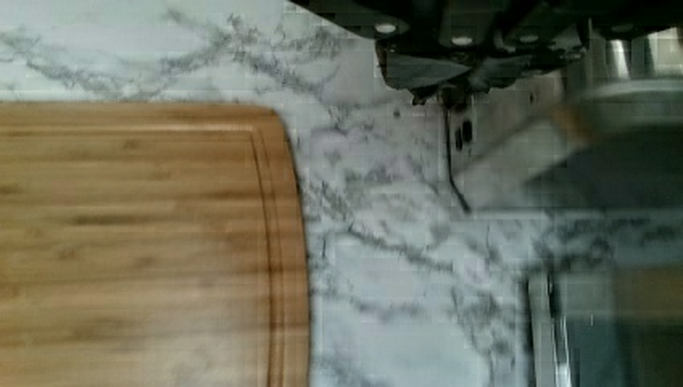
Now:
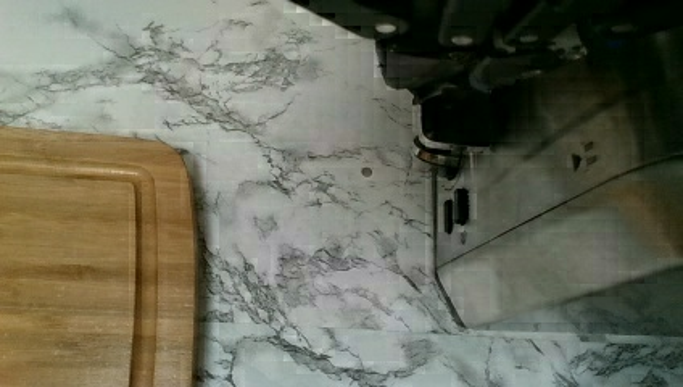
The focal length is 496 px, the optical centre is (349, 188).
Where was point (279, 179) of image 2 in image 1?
[337, 125]
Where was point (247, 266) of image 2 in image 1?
[324, 186]
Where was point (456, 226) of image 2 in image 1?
[464, 144]
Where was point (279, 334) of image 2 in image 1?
[351, 227]
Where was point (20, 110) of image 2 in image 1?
[153, 89]
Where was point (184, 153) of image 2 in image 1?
[275, 112]
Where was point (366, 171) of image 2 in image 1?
[396, 114]
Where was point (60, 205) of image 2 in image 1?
[204, 152]
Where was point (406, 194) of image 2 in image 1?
[425, 128]
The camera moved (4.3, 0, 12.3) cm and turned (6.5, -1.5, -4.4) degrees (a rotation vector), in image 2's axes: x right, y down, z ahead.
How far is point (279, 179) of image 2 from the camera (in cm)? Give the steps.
Match in image 1: (337, 125)
Lens distortion: small
Corrected for the turn = (337, 125) rotated by (-6.5, 1.5, 4.4) degrees = (353, 181)
Parallax in x = 353 - 279 = 74 px
Pixels from centre = 353 - 349 = 4 px
Depth = (focal length · move right - pixels from centre · move ahead) / parallax = (496 · 4.3 - 4 · 12.3) / 74 = (2132.8 - 49.2) / 74 = 2083.6 / 74 = 28.2 cm
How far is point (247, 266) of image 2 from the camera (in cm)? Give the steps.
Match in image 1: (324, 186)
Lens distortion: small
Corrected for the turn = (324, 186) rotated by (-6.5, 1.5, 4.4) degrees = (335, 241)
Parallax in x = 335 - 247 = 88 px
Pixels from centre = 335 - 349 = -14 px
Depth = (focal length · move right - pixels from centre · move ahead) / parallax = (496 · 4.3 - (-14) · 12.3) / 88 = (2132.8 - (-172.2)) / 88 = 2305 / 88 = 26.2 cm
